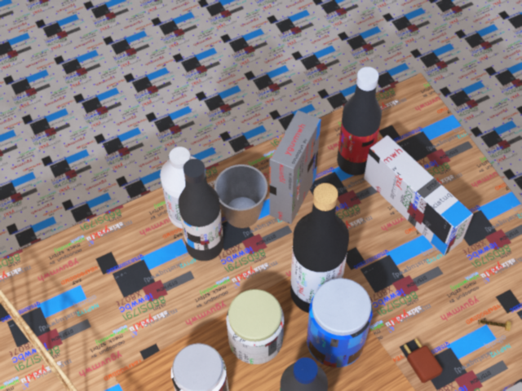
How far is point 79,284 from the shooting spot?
1385 mm

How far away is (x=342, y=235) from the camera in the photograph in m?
1.188

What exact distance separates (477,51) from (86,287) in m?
1.691

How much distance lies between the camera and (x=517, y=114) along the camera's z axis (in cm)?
256.7

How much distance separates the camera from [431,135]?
1515 millimetres

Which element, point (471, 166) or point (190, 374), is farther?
point (471, 166)

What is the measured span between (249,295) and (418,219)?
1.035 ft

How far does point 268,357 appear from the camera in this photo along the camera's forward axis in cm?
129.8

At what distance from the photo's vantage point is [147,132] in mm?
2548

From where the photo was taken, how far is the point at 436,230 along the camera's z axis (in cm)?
137.3

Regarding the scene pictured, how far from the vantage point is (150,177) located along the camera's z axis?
97.36 inches

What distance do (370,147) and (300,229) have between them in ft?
0.861

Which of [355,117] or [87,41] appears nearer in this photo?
[355,117]

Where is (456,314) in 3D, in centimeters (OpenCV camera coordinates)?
(29.5, 18.1, 135.4)

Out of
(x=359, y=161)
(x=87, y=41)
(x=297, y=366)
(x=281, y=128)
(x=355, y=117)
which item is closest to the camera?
(x=297, y=366)

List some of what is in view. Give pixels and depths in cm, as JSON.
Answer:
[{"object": "plug", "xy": [423, 362], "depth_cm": 129.6}, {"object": "box", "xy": [294, 166], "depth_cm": 128.6}]

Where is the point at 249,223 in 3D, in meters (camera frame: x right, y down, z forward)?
(-0.017, 0.045, 1.419)

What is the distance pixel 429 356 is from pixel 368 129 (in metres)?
0.350
